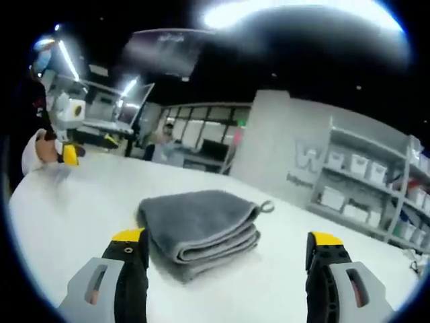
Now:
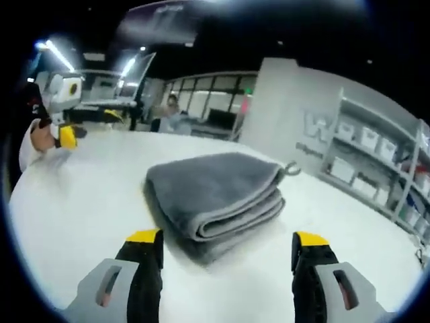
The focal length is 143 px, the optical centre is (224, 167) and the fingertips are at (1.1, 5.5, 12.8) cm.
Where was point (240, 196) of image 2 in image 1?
[218, 230]
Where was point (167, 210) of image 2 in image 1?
[156, 237]
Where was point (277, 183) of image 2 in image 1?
[252, 219]
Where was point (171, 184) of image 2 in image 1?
[161, 215]
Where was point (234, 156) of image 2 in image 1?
[218, 193]
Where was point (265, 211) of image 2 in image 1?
[239, 243]
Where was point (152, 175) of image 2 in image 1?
[144, 207]
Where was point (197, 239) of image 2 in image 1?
[178, 261]
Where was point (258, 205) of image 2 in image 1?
[233, 238]
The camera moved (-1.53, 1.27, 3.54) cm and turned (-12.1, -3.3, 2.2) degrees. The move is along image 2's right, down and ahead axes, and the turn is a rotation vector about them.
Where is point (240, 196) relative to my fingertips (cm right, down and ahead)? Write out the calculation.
Same point in image 1: (218, 230)
Lens distortion: too large to triangulate
Depth: about 17.7 cm
Right of the camera: about 2.1 cm
Down from the camera: about 3.8 cm
Offset = (right, down, depth) - fingertips = (2.1, 3.8, 17.7) - (1.1, 5.5, 12.8) = (1.0, -1.7, 4.9) cm
Is that point where the fingertips would close? no
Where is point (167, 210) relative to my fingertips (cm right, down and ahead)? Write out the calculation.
Same point in image 1: (156, 237)
Lens distortion: too large to triangulate
Depth: about 13.6 cm
Right of the camera: about -5.9 cm
Down from the camera: about 4.6 cm
Offset = (right, down, depth) - fingertips = (-5.9, 4.6, 13.6) - (1.1, 5.5, 12.8) = (-7.0, -0.9, 0.8) cm
Is that point where the fingertips would close? no
